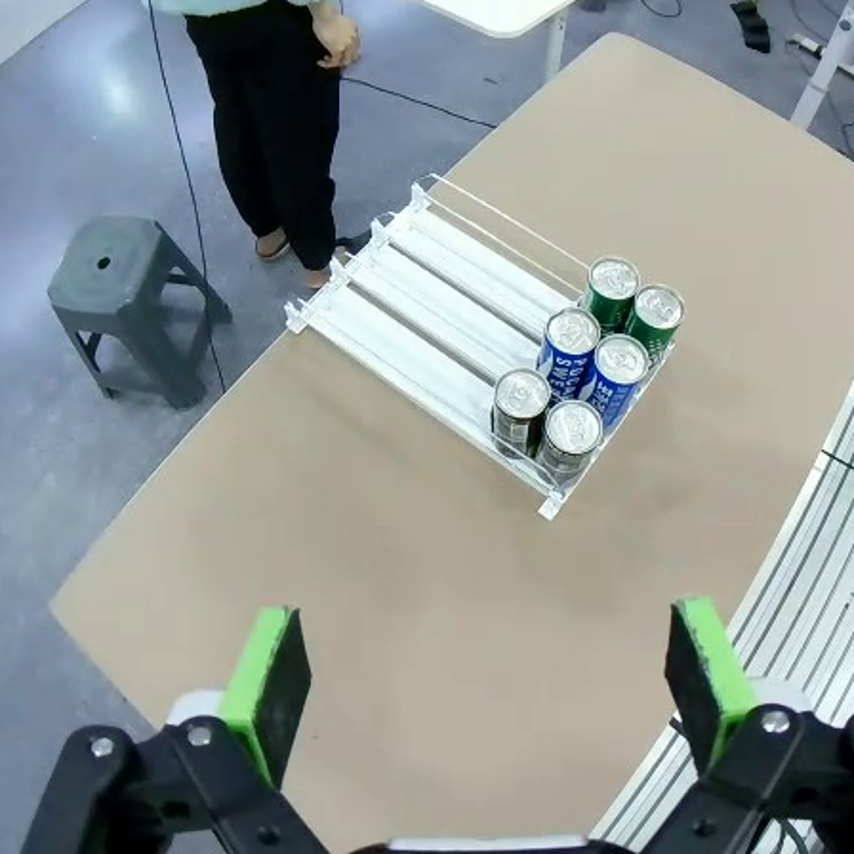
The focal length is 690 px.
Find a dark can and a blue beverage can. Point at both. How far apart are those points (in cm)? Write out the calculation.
Dark can: at (521, 391), depth ≈ 62.5 cm
Blue beverage can: at (572, 330), depth ≈ 63.4 cm
Offset across the image ≈ 7.5 cm
Depth offset = 63.4 - 62.5 = 0.9 cm
Straight-line distance = √(offset across the image² + depth offset²) = √(7.5² + 0.9²) = 7.6 cm
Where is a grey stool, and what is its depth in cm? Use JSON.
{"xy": [115, 271], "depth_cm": 135.3}
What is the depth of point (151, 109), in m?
2.13
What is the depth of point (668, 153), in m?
0.93
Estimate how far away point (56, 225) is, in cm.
191.2
